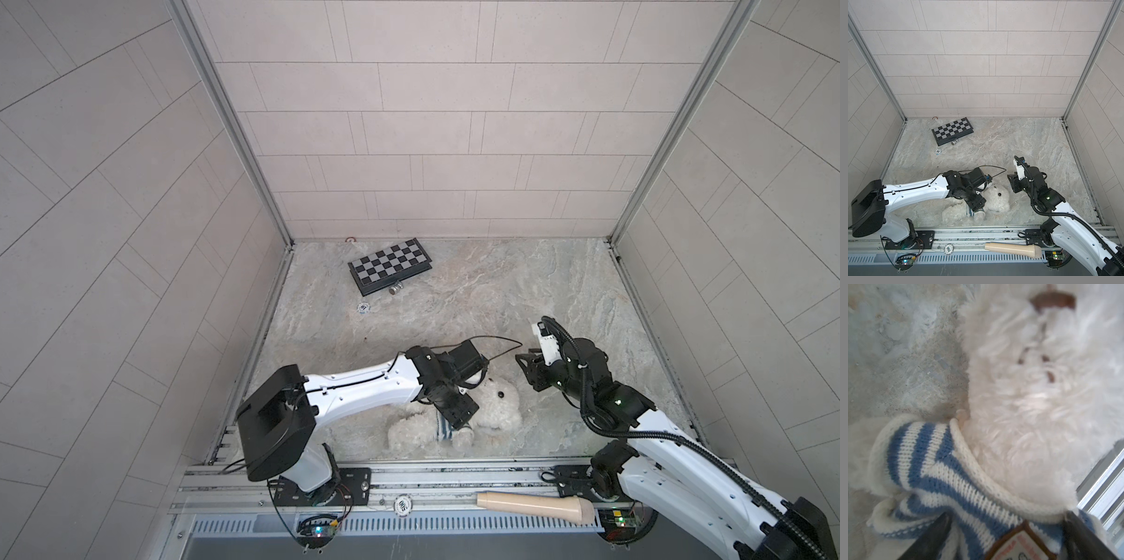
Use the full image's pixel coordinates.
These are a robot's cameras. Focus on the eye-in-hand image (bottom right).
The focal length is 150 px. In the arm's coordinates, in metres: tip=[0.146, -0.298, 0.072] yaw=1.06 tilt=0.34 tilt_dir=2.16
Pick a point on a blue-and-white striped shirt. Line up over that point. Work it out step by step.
Blue-and-white striped shirt: at (941, 470)
Spot straight below the gripper: (994, 471)
Offset right in the picture ≈ -0.034 m
Offset up in the picture ≈ 0.032 m
Picture right, in the arm's axes = (cos(yaw), sin(yaw)) = (cos(1.06), sin(1.06)) = (0.489, 0.872)
Picture up, in the arm's axes = (-sin(yaw), cos(yaw)) = (-0.872, 0.489)
Move = offset right × picture right + offset up × picture up = -0.034 × (0.489, 0.872) + 0.032 × (-0.872, 0.489) = (-0.045, -0.014) m
New position = tip + move = (0.146, -0.298) + (-0.045, -0.014) = (0.101, -0.312) m
Distance to move = √((-0.045)² + (-0.014)²) = 0.047 m
Lined up before the move (within 0.02 m)? 0.047 ≥ 0.02, so no
